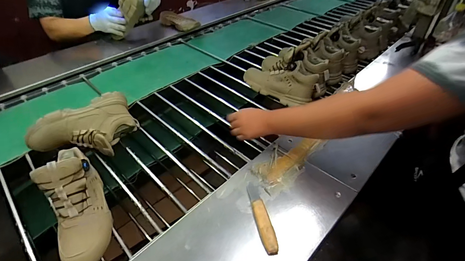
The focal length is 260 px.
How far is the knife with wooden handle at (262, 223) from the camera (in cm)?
53.8
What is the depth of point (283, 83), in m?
0.836
